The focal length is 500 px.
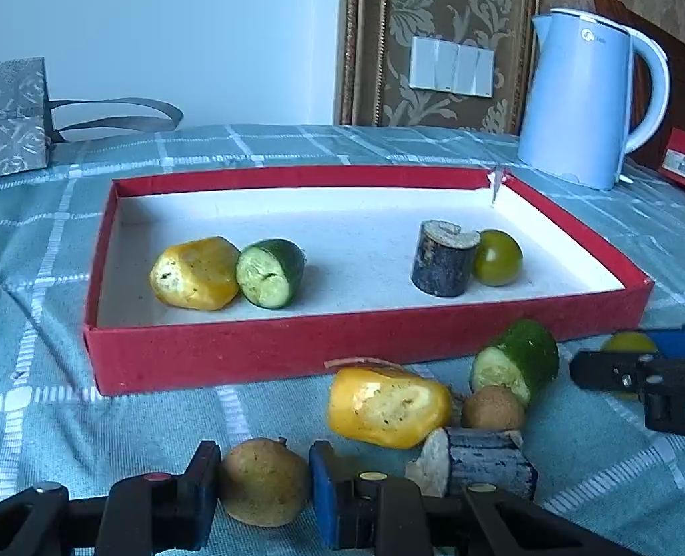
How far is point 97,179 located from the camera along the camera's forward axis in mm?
416

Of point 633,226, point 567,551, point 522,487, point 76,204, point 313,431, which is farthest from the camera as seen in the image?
point 633,226

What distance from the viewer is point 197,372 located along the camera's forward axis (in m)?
0.19

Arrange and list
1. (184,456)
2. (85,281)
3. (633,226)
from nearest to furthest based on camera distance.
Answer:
(184,456), (85,281), (633,226)

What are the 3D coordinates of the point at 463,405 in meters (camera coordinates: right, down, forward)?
(0.048, 0.048, 0.186)

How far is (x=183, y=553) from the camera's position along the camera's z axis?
0.419 feet

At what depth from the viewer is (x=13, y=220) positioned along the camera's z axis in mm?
326

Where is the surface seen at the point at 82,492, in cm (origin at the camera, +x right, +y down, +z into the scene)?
(-8.6, 7.1, 13.9)

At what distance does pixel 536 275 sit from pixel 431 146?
1.172ft

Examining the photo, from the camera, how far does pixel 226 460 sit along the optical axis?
0.13 m

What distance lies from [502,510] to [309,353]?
125mm

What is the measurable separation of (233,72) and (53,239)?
1.668 feet

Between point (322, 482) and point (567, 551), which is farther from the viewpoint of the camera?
point (322, 482)

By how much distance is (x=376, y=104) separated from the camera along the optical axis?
0.78 m

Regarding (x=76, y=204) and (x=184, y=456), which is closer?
(x=184, y=456)

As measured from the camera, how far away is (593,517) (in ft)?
0.51

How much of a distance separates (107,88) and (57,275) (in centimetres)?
51.5

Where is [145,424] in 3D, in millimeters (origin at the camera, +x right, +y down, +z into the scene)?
(-75, 56, 175)

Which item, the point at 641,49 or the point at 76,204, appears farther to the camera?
the point at 641,49

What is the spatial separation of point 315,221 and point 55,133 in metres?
0.40

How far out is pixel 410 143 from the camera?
643 millimetres

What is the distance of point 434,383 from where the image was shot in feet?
0.54

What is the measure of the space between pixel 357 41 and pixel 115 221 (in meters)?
0.56
